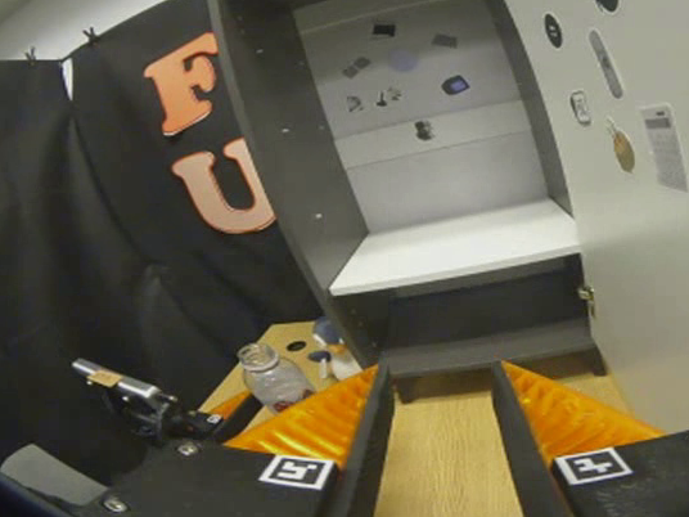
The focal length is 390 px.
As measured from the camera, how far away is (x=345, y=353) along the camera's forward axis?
75.5cm

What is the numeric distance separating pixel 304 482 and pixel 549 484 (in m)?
0.05

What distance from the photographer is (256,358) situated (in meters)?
0.49

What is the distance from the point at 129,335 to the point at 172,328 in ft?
0.50

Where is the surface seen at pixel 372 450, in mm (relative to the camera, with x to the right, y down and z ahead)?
(5, 64, 100)

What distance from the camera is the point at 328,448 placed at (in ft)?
0.31

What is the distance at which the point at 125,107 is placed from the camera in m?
0.78

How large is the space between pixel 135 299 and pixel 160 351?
0.607ft

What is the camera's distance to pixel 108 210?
834mm

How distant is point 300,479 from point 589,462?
6.4 cm

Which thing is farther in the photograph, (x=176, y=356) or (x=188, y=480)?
(x=176, y=356)

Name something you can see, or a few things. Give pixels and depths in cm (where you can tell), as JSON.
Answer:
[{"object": "cabinet", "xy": [442, 165]}, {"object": "bottle", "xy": [269, 373], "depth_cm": 48.3}]

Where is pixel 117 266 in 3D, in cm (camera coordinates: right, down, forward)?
(-61.0, 3.7, 87.6)

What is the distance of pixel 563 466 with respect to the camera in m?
0.06

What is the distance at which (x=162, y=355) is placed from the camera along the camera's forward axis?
981mm

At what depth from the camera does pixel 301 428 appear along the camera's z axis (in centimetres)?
10.7

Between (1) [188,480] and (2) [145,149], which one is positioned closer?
(1) [188,480]
